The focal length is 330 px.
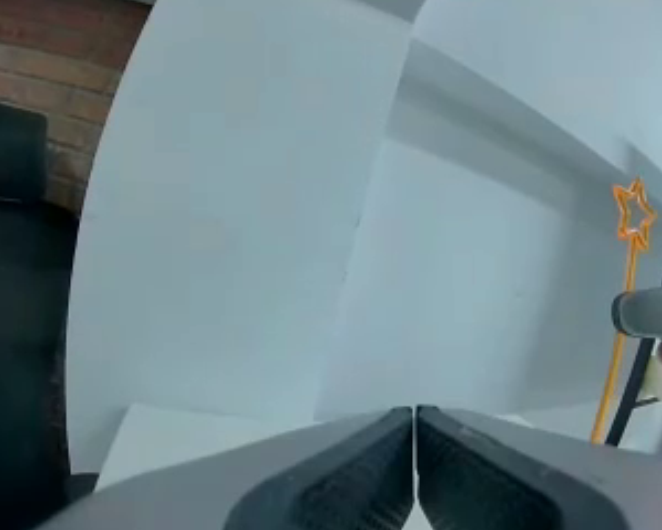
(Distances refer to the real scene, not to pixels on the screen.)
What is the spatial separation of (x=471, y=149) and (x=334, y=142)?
44.1 centimetres

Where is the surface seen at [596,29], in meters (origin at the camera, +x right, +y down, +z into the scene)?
(0.725, -0.682, 0.623)

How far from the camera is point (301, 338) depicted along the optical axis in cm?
53.9

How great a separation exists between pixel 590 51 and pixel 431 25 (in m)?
0.532

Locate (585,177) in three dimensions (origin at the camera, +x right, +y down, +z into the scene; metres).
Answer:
(0.827, -0.288, 0.866)

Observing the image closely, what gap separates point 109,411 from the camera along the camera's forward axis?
1.604ft

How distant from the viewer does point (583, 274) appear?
0.920 m

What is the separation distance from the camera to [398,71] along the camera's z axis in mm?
506

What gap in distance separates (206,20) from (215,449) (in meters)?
0.616

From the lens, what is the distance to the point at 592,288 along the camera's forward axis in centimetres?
94.2

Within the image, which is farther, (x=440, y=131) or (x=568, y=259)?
(x=568, y=259)

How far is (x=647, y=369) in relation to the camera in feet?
2.021

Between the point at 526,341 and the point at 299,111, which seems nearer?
the point at 299,111

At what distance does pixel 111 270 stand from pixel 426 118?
70.0 centimetres

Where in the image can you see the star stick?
(636, 215)

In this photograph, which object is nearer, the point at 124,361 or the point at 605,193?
the point at 124,361

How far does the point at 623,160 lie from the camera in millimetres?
703

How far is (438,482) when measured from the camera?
0.293ft
